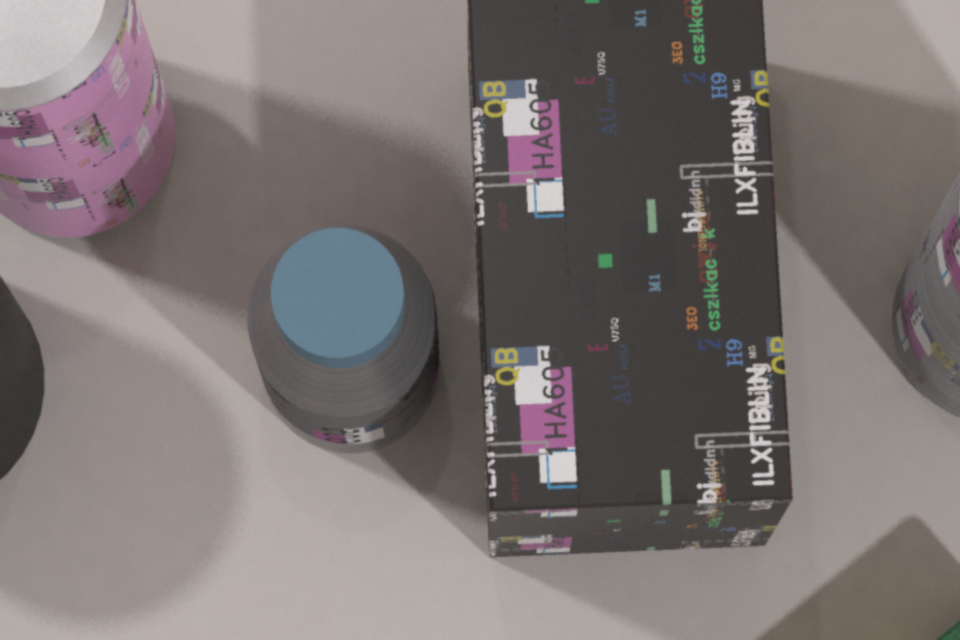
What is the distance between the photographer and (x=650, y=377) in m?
0.803

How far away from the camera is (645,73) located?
2.681ft

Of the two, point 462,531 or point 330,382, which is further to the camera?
point 462,531

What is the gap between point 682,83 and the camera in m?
0.817

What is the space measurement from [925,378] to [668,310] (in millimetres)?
91

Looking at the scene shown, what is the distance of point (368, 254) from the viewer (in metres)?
0.798

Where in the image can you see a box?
(627, 276)

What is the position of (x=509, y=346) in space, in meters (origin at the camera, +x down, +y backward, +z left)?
(0.006, -0.804, -0.007)

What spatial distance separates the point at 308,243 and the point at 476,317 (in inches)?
3.87

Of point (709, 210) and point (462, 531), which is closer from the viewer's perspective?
point (709, 210)

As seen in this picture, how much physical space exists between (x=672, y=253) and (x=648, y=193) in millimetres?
15

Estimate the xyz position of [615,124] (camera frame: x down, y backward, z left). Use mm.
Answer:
(-45, -815, -31)

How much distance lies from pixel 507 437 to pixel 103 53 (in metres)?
0.127

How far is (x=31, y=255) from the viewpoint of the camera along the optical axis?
891 mm

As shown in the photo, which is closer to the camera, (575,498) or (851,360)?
(575,498)

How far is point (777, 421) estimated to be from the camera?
0.801 metres

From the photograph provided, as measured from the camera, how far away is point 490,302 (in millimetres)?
806

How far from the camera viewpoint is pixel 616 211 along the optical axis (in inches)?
31.91
